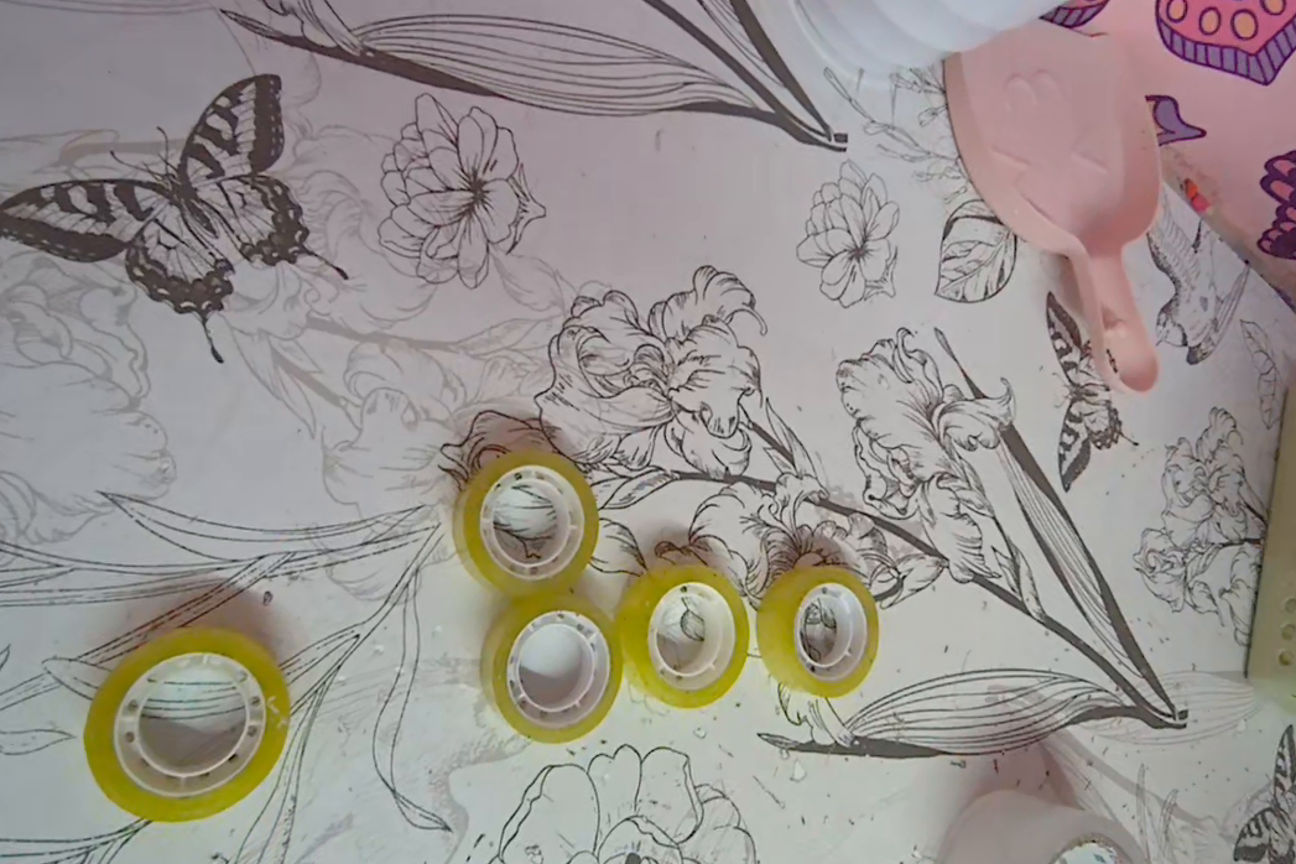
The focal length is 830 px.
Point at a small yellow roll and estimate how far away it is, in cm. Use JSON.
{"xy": [530, 550], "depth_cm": 29.3}
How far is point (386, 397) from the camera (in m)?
0.276
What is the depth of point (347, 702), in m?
0.260
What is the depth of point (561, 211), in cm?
31.2
